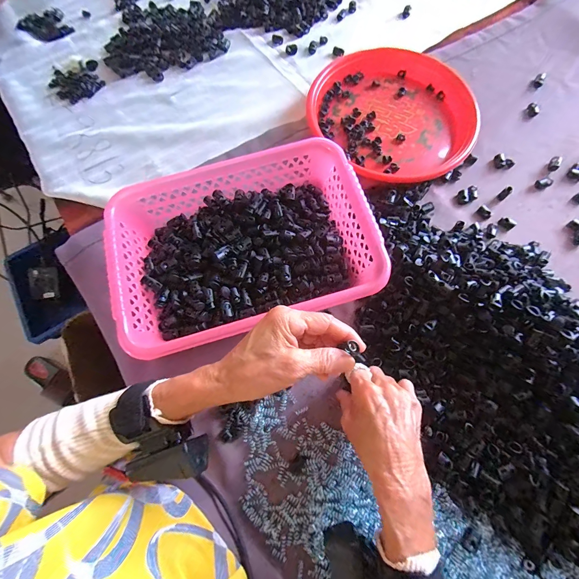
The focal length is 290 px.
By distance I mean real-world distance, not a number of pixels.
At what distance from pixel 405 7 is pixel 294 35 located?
21.7cm

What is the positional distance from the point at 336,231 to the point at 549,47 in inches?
20.32

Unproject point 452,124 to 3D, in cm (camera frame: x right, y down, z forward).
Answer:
(26.1, -26.5, 47.3)

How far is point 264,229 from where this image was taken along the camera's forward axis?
386mm

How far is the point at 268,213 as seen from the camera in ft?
1.291

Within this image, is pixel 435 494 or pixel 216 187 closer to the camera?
pixel 435 494

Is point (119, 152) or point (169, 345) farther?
point (119, 152)

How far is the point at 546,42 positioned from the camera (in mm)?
509

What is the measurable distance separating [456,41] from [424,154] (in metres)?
0.263

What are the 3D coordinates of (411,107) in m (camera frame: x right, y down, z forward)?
(0.200, -0.299, 0.485)

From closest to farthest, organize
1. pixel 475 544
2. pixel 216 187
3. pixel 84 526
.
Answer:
pixel 84 526, pixel 475 544, pixel 216 187

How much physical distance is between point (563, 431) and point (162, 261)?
0.488m

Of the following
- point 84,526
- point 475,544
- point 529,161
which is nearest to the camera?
point 84,526

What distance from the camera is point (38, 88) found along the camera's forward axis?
0.539 metres

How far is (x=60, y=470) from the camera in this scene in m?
0.248

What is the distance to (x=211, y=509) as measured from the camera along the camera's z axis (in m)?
0.320

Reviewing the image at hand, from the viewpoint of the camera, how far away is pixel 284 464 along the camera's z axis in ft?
1.109

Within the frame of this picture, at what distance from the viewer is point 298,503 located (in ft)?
1.068

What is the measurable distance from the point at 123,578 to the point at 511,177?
2.137ft

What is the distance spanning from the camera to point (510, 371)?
1.055 feet

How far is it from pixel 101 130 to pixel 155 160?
111 mm

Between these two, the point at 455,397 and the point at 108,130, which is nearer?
the point at 455,397

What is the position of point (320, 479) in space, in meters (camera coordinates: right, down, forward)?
(0.034, 0.213, 0.331)
